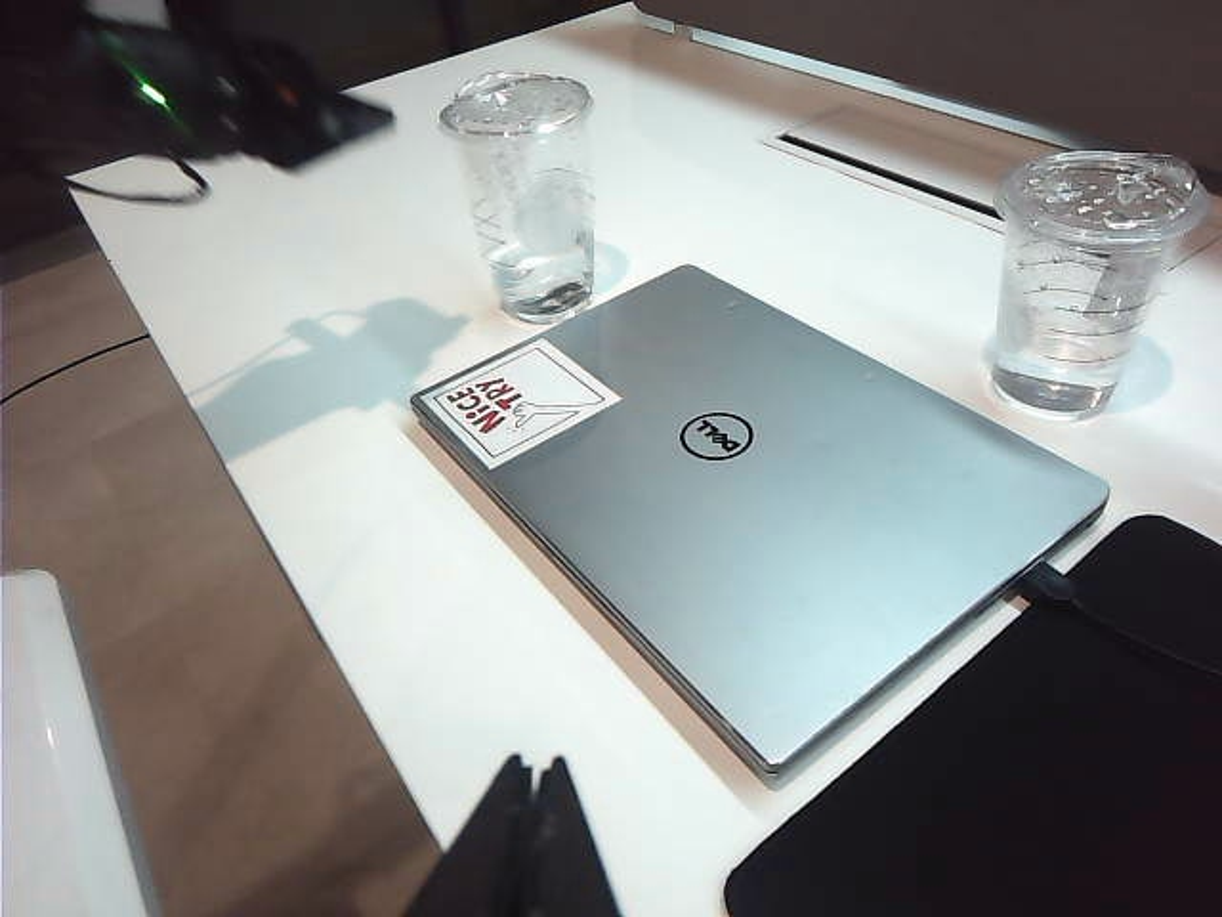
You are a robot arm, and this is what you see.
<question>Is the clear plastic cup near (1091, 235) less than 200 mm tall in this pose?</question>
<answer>yes</answer>
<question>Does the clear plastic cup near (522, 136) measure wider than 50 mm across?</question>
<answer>yes</answer>
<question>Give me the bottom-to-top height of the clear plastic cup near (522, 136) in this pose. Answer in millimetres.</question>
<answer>In this pose, the height of the clear plastic cup near (522, 136) is 149 mm.</answer>
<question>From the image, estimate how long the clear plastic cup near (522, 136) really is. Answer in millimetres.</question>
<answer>The longest measurement of the clear plastic cup near (522, 136) is around 161 mm.</answer>
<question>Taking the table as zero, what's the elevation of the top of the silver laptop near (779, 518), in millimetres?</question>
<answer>Measured up from the table, the highest point of the silver laptop near (779, 518) is at 20 mm.</answer>
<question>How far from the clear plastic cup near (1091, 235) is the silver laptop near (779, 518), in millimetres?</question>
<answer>Measured in 3D, the distance from the silver laptop near (779, 518) to the clear plastic cup near (1091, 235) is 198 mm.</answer>
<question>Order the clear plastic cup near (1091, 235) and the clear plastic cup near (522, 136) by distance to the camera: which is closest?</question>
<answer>Of the clear plastic cup near (522, 136) and the clear plastic cup near (1091, 235), the one nearer the lens is the clear plastic cup near (1091, 235).</answer>
